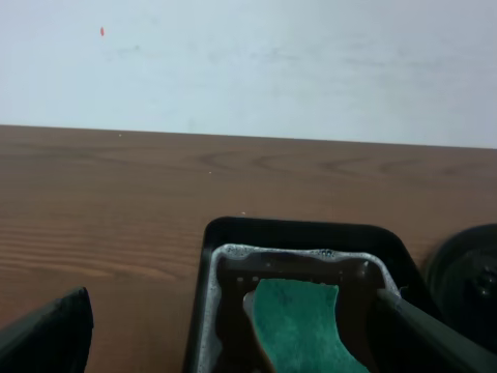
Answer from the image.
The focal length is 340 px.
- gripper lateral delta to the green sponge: right by 5.8 centimeters
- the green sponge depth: 23.1 centimeters
